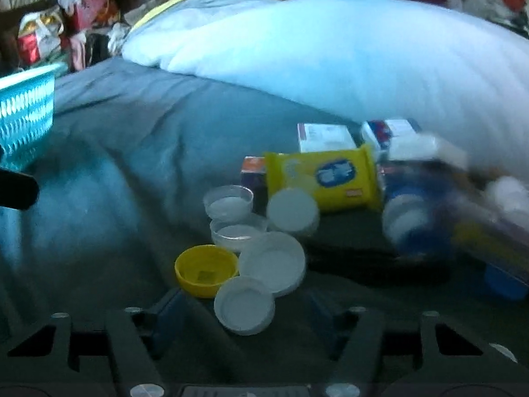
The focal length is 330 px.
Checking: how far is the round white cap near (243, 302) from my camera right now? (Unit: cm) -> 17.4 centimetres.
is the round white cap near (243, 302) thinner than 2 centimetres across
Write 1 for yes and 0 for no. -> 0
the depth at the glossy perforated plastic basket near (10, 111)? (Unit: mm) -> 269 millimetres.
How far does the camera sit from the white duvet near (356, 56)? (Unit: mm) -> 402 millimetres.
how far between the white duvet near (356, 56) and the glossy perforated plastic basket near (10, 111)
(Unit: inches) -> 16.9 inches.
